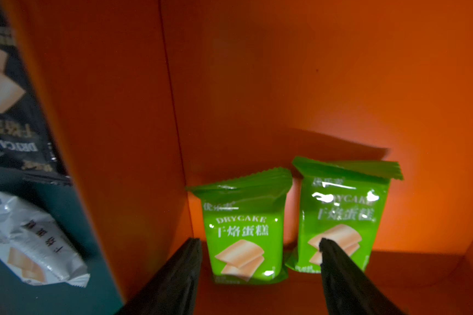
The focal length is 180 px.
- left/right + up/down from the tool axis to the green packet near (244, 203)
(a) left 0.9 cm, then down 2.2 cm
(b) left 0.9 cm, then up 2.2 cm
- (b) left 0.9 cm, then up 2.2 cm
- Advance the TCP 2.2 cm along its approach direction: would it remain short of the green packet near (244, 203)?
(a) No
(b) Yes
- (a) No
